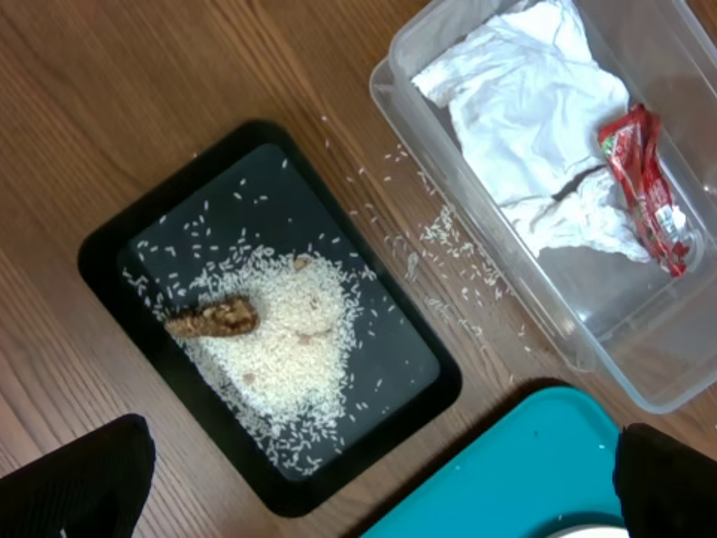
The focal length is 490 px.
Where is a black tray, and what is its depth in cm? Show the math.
Position in the image: (284, 209)
Endpoints: (167, 181), (376, 460)
Apparent span = sqrt((376 - 167)^2 + (460 - 181)^2) = 349 px
Actual span ≈ 28.8 cm
Distance = focal length * actual span / apparent span = 490 * 28.8 / 349 = 40.4 cm
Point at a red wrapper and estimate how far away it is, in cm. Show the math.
Position in the image: (629, 136)
Endpoints: (626, 115), (658, 262)
Apparent span = sqrt((658 - 626)^2 + (262 - 115)^2) = 150 px
Actual span ≈ 12.2 cm
Distance = focal length * actual span / apparent span = 490 * 12.2 / 150 = 39.9 cm
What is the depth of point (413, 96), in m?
0.345
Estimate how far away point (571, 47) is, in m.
0.399
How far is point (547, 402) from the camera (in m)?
0.425
